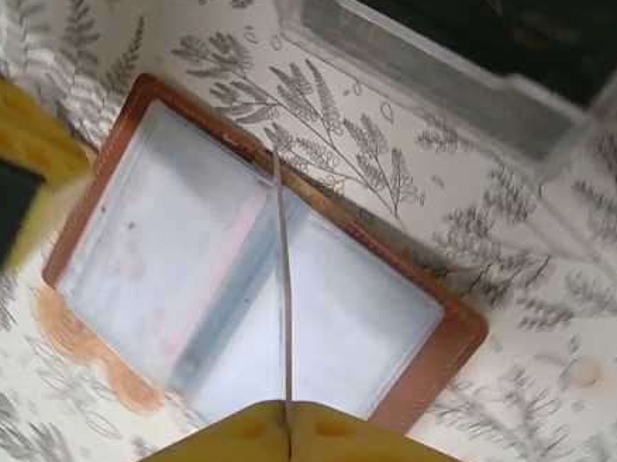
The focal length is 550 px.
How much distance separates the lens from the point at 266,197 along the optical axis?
0.635 ft

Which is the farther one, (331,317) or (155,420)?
(155,420)

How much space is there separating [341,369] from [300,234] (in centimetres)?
4.8

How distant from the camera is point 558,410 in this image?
18.7 centimetres

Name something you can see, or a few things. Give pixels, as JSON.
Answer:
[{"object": "clear tray", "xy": [489, 93]}]

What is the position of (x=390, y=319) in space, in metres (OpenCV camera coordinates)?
(0.026, 0.028, 0.181)

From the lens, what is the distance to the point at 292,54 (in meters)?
0.196

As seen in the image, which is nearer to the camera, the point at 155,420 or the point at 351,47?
the point at 351,47

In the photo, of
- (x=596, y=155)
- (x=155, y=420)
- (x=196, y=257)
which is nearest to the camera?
(x=596, y=155)

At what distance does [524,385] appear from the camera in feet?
0.621

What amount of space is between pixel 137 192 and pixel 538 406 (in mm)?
164

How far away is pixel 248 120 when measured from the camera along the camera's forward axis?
205mm

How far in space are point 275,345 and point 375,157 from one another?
0.249 ft

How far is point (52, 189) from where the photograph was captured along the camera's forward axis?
144 millimetres

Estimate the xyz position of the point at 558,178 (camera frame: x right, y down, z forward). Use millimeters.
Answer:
(79, -17, 177)

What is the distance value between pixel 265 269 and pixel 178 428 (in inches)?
3.52

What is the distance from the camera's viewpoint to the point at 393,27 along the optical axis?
0.541ft

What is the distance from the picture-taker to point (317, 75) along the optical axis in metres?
0.195
